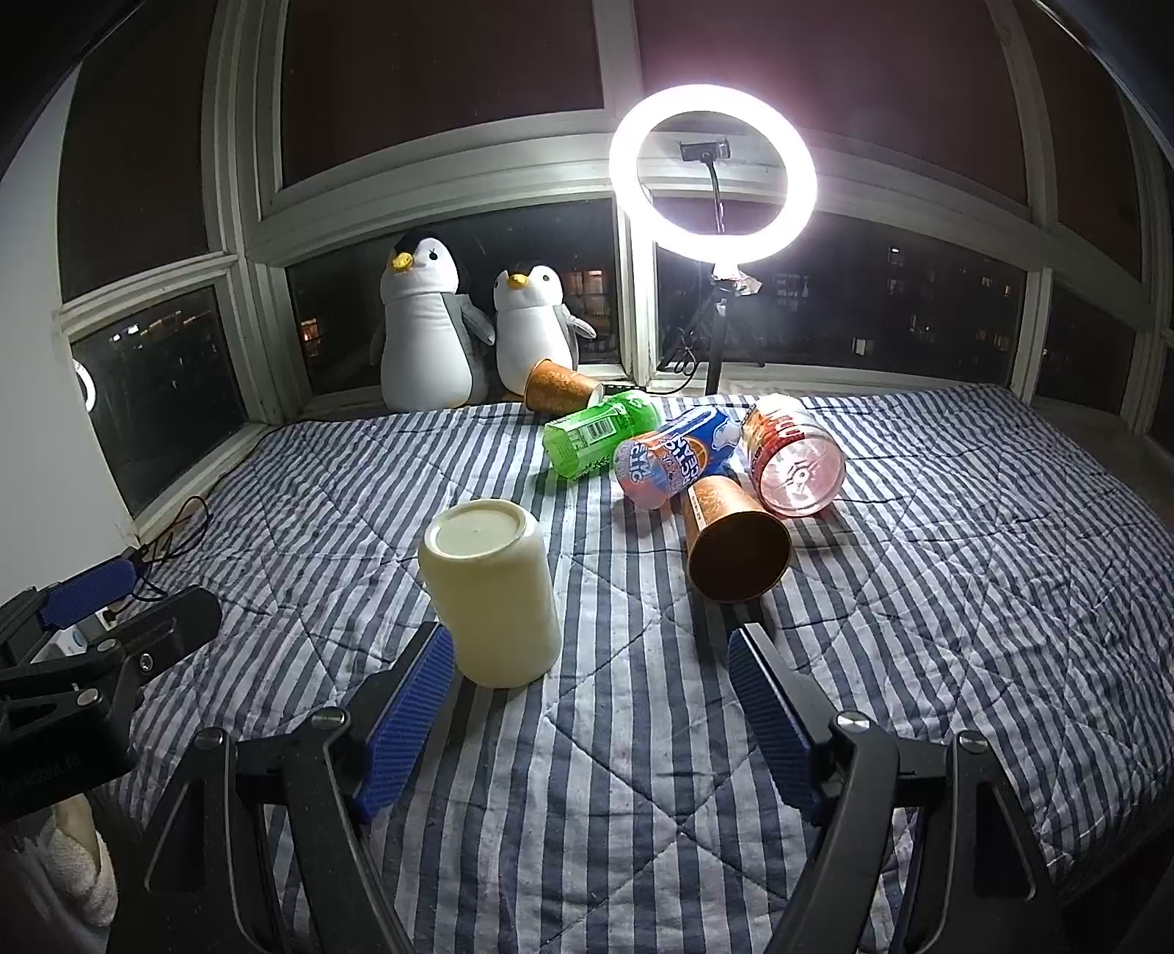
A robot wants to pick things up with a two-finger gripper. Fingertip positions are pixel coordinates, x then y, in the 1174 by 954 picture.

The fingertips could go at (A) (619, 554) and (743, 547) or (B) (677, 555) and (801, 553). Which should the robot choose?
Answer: B

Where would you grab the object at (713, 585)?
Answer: [[677, 549], [794, 540]]

